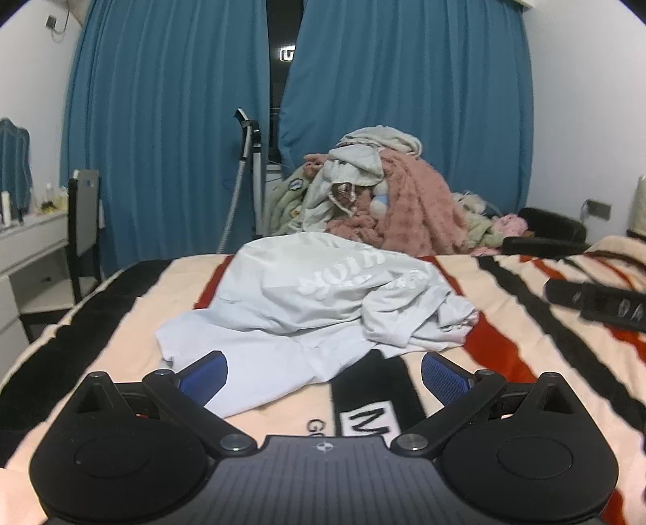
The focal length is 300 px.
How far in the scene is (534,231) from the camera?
1.583 meters

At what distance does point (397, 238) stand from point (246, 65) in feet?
4.128

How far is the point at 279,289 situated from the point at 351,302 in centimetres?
11.7

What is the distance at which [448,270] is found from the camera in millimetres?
641

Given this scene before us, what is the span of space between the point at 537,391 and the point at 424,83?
6.276ft

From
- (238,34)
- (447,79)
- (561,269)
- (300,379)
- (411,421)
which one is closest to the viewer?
(411,421)

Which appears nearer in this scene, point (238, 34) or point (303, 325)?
point (303, 325)

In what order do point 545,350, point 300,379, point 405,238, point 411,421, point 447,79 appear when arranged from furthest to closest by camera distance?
point 447,79
point 405,238
point 545,350
point 300,379
point 411,421

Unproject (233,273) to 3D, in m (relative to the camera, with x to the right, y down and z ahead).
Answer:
(-0.160, 0.019, 0.519)

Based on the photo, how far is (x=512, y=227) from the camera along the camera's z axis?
1.398 meters

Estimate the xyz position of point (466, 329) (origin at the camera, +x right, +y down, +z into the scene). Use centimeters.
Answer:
(22.0, 10.0, 41.4)

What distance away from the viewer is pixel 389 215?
3.848 feet

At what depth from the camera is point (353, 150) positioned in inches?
49.96

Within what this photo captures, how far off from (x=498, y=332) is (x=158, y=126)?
5.841ft

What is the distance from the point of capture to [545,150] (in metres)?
1.521

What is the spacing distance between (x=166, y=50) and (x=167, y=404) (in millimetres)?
1956

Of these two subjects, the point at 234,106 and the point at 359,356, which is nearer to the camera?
the point at 359,356

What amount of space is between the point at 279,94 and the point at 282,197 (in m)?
0.627

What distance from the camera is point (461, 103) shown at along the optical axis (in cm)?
157.1

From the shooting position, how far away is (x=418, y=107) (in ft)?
5.146

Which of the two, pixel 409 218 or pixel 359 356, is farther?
pixel 409 218

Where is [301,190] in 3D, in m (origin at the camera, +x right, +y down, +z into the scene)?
(-0.100, -0.340, 1.380)

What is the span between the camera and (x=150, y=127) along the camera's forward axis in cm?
137.7
